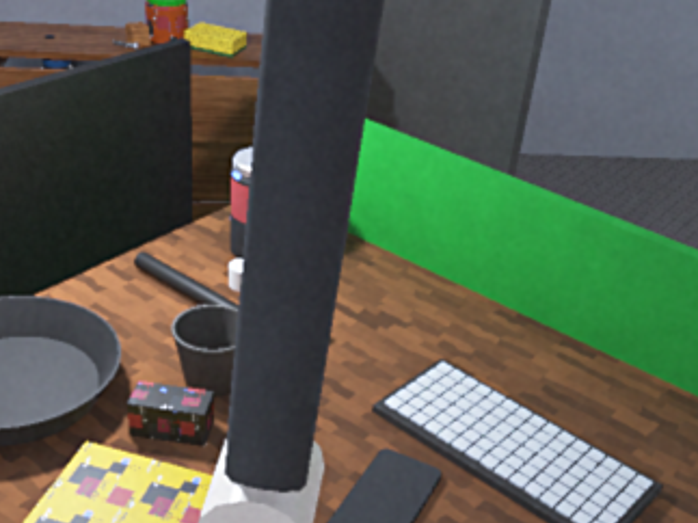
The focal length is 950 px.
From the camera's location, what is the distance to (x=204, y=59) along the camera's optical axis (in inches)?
76.93

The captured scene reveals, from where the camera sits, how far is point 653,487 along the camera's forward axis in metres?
1.00

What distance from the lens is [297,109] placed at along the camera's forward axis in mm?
548

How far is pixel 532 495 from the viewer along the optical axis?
0.97 m

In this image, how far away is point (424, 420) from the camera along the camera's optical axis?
1.05 meters

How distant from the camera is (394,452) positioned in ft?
3.33

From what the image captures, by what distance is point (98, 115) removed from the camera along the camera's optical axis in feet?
4.70

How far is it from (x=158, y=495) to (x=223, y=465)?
0.21 meters

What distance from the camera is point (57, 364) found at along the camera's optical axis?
1102 mm

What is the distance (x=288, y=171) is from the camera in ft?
1.86

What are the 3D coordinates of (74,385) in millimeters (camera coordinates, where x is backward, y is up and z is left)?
(-1072, -141, 312)

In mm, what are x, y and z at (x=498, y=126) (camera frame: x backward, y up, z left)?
(-2204, 308, -342)

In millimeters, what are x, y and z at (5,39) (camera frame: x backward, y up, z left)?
(-1943, 441, 688)
